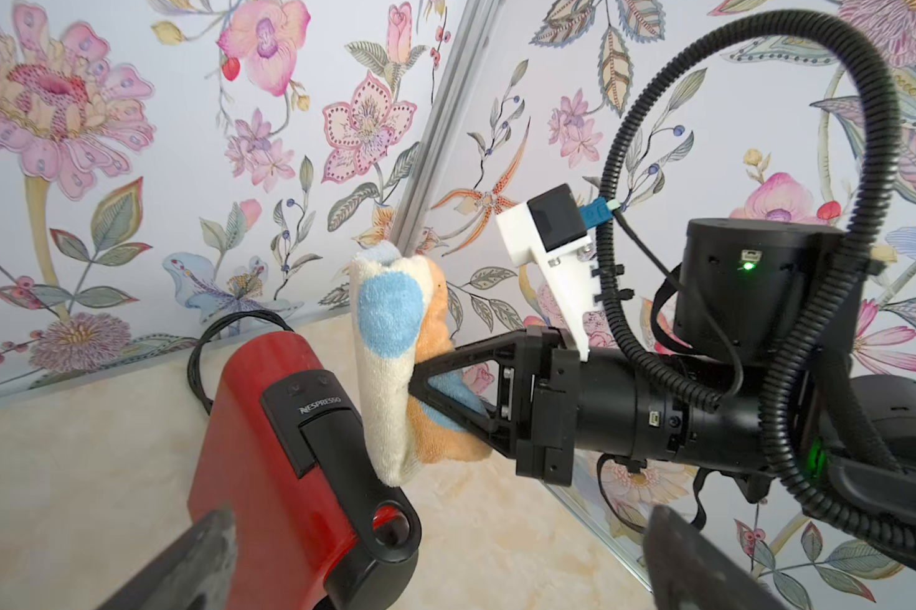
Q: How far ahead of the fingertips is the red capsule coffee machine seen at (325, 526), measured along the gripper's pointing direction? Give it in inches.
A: Around 4.2 in
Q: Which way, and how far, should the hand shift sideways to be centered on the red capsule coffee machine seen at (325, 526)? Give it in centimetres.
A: 7.1 cm to the left
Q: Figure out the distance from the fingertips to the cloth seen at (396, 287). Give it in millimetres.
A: Around 142 mm
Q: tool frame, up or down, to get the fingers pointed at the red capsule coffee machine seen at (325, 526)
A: Down
